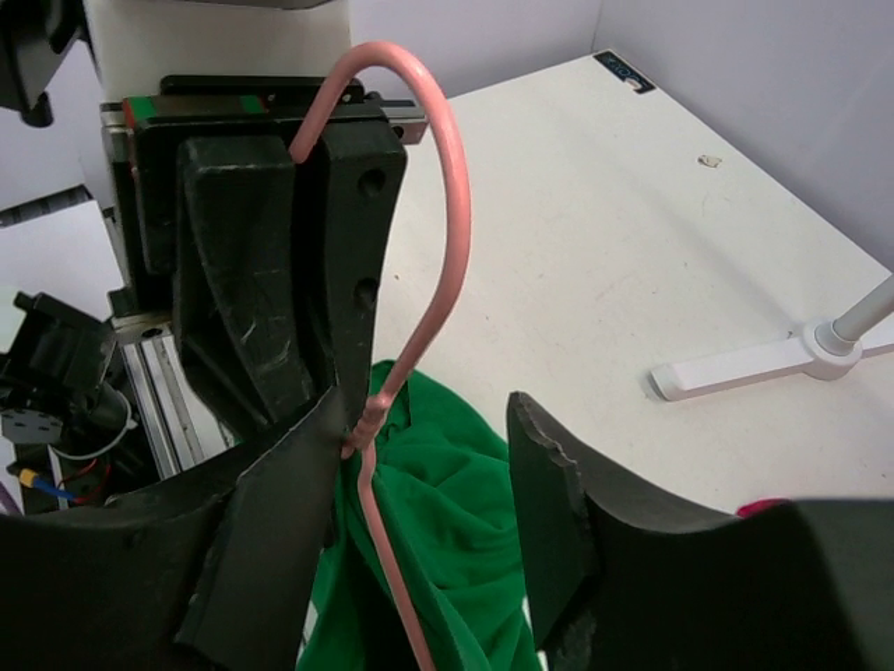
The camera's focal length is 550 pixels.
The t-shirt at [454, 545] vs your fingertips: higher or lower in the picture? The t-shirt at [454, 545] is lower in the picture.
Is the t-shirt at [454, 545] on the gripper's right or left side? The lateral correction needed for the t-shirt at [454, 545] is to the right.
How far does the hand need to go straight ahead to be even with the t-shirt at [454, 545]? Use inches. Along where the gripper points, the separation between its tips and the t-shirt at [454, 545] is 2.3 inches.
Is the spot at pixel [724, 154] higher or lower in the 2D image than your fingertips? The spot at pixel [724, 154] is higher in the 2D image.
